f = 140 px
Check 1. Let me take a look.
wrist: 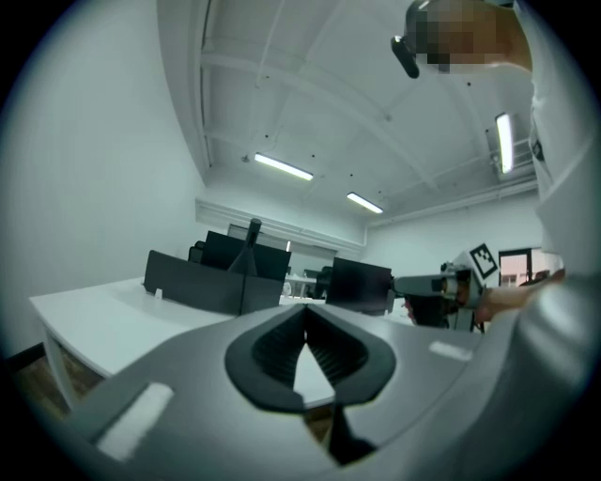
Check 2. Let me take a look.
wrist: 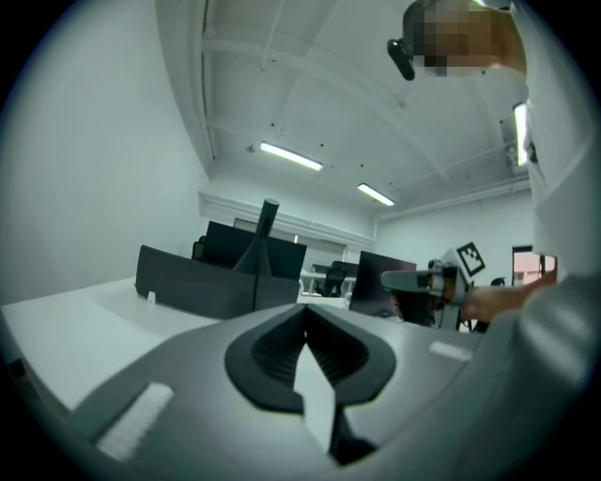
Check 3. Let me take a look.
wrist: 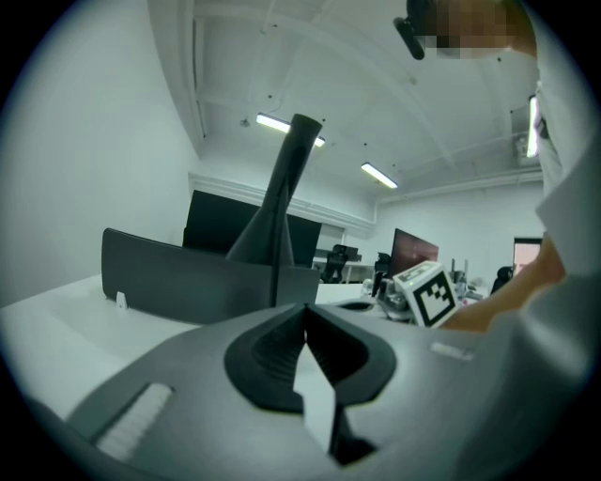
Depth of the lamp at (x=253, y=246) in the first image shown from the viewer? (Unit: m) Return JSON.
{"value_m": 0.58}
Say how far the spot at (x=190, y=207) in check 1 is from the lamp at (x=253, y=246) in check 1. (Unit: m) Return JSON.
{"value_m": 3.22}
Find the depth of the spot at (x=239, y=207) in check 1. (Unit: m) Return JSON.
{"value_m": 3.67}
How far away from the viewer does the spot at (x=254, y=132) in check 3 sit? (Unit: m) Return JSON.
{"value_m": 2.84}
